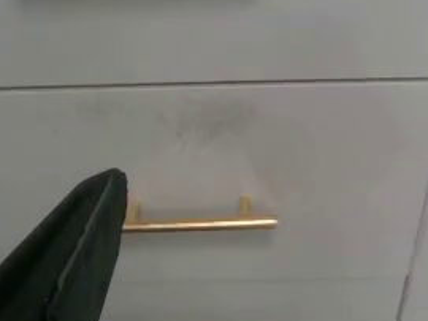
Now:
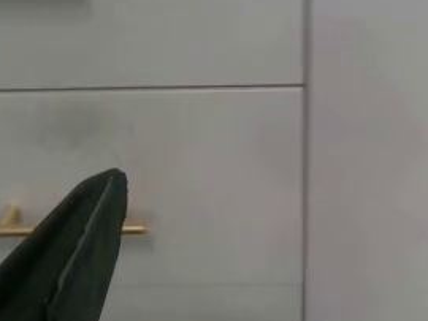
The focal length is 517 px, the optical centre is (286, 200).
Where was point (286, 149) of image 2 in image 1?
[421, 142]
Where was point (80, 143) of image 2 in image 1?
[215, 138]
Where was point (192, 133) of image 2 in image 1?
[331, 127]
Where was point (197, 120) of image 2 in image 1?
[339, 114]
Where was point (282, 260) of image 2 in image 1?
[391, 254]
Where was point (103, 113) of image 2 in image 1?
[247, 107]
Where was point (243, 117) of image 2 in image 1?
[386, 111]
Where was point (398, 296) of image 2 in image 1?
out of view
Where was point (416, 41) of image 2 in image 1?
out of view
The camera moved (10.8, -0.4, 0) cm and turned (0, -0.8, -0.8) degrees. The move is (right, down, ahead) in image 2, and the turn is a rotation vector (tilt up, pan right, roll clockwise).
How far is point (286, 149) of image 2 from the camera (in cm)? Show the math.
In image 1: (421, 142)
Lens distortion: small
With the camera's turn undone = (421, 142) rotated by (0, 0.8, 0.8) degrees = (430, 144)
Shift in x = 430 - 286 = 144 px
Pixels from centre = 430 - 286 = 144 px
Depth = (focal length * move right - pixels from centre * move ahead) / shift = (517 * 10.8 - 144 * 0) / 144 = (5583.6 - 0) / 144 = 5583.6 / 144 = 38.8 cm
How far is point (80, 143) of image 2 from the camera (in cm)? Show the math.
In image 1: (215, 138)
Lens distortion: small
With the camera's turn undone = (215, 138) rotated by (0, 0.8, 0.8) degrees = (223, 137)
Shift in x = 223 - 80 = 143 px
Pixels from centre = 223 - 286 = -63 px
Depth = (focal length * move right - pixels from centre * move ahead) / shift = (517 * 10.8 - (-63) * 0) / 143 = (5583.6 - 0) / 143 = 5583.6 / 143 = 39.0 cm
